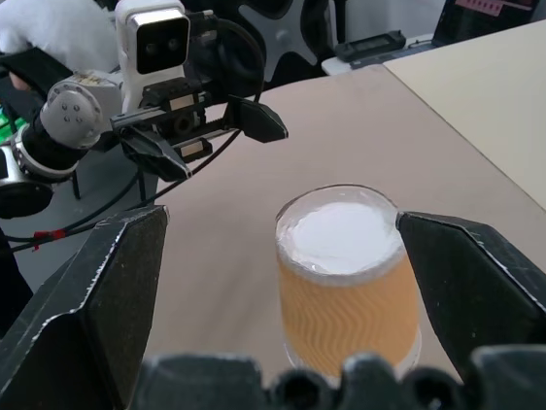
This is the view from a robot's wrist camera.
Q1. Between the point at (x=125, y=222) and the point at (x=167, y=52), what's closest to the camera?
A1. The point at (x=125, y=222).

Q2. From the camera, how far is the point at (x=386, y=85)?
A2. 23.4in.

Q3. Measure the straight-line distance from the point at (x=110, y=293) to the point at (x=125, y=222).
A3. 0.7in.

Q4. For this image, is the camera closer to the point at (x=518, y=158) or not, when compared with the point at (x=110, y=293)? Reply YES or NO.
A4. NO.

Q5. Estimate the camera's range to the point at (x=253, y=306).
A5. 12.5in.

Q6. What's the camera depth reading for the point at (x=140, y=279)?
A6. 3.1in.

